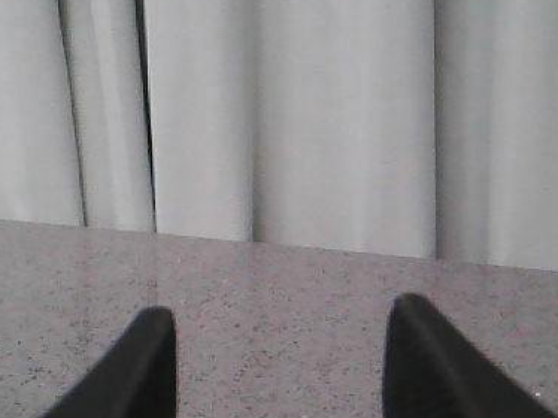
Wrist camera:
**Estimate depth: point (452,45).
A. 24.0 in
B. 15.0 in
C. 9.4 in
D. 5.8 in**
A

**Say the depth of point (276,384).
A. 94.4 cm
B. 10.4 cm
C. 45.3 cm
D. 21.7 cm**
C

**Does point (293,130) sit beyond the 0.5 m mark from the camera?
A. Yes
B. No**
A

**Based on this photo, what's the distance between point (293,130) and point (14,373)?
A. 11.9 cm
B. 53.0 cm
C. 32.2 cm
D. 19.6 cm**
C

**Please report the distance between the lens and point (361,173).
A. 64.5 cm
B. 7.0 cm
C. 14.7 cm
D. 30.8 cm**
A

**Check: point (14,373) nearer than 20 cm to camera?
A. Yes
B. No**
B

